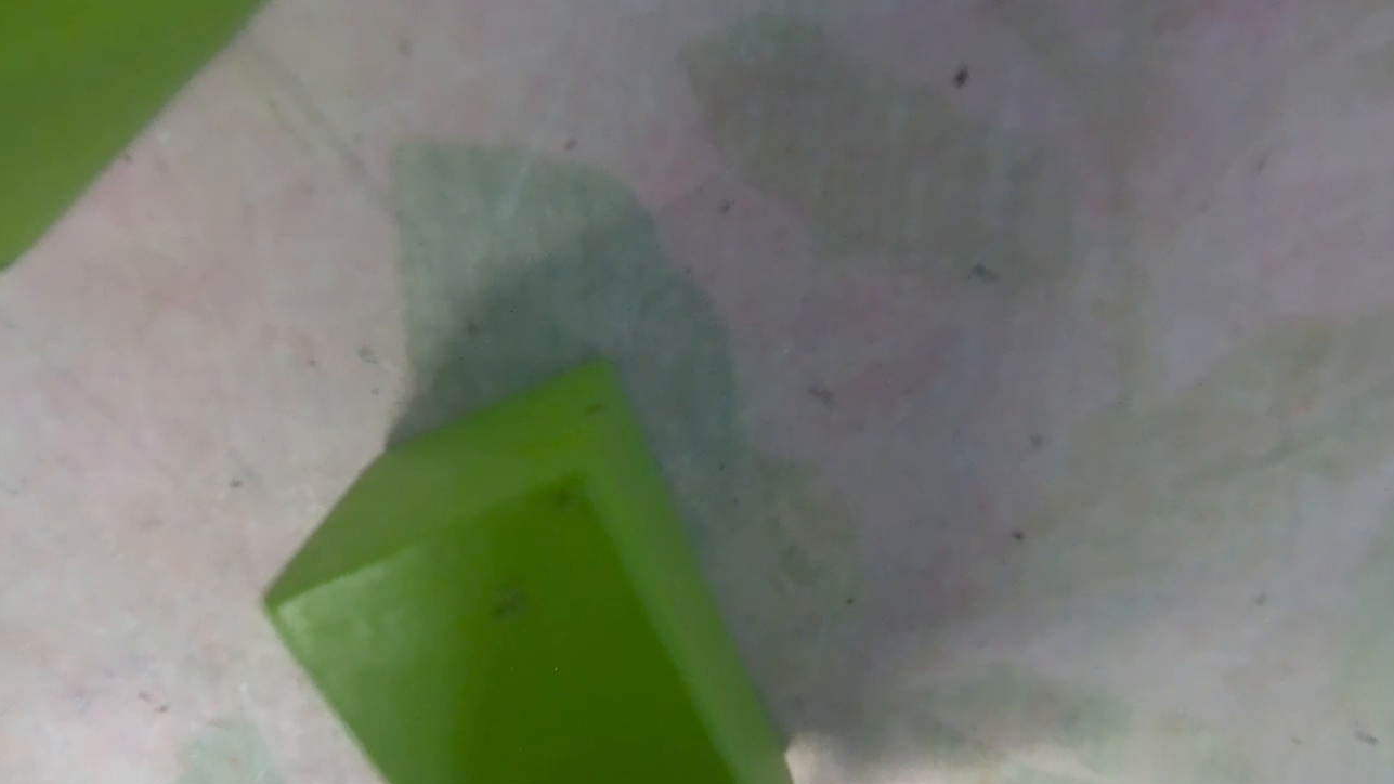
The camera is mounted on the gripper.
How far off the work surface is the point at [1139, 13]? approx. 0.000 metres
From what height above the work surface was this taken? approx. 0.079 metres
